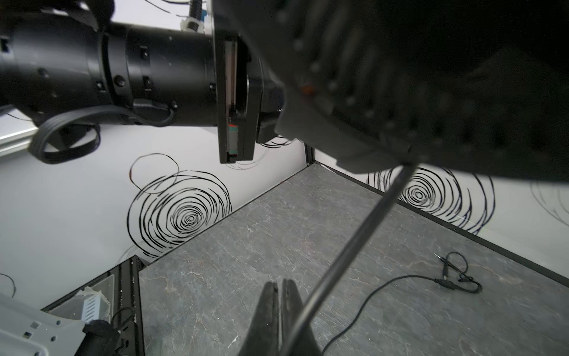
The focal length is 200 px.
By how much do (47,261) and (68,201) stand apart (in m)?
0.163

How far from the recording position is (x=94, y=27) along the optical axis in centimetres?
10.3

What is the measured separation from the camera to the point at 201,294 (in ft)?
1.593

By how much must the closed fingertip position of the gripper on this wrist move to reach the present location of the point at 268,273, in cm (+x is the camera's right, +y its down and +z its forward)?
(-2.4, 17.5, 40.0)

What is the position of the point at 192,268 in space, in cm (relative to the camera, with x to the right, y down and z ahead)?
(-23.7, 23.6, 54.8)

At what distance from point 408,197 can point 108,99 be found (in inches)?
28.18

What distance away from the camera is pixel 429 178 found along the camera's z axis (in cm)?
54.5

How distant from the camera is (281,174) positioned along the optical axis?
85.7 centimetres

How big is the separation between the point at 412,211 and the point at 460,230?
10.9cm

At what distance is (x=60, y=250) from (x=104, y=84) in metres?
0.660

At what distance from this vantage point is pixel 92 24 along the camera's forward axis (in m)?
0.103

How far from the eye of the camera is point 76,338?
0.300 m

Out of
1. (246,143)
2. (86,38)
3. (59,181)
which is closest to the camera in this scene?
(86,38)

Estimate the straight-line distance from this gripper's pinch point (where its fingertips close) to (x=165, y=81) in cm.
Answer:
12.1

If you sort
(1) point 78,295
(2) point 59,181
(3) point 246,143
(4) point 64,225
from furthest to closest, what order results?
(1) point 78,295
(4) point 64,225
(2) point 59,181
(3) point 246,143

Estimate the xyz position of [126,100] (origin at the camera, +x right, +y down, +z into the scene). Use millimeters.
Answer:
(-88, -42, 116)

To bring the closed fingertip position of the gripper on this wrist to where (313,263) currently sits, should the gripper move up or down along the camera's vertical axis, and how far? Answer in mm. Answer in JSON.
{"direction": "down", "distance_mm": 152}

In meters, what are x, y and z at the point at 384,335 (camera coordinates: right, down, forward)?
(0.194, 0.270, 0.361)

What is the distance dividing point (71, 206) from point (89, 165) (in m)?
0.108

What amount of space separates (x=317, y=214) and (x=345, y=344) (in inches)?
12.45

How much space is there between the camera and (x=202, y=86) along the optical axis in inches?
4.68

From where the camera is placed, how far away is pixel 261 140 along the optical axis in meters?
0.154

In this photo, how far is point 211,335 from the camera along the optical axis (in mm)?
413

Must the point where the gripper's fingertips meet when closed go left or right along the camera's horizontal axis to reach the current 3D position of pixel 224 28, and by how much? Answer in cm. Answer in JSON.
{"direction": "left", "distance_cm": 2.4}

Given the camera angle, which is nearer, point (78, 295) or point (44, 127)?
point (44, 127)

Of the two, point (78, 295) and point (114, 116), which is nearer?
point (114, 116)

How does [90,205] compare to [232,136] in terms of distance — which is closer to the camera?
[232,136]
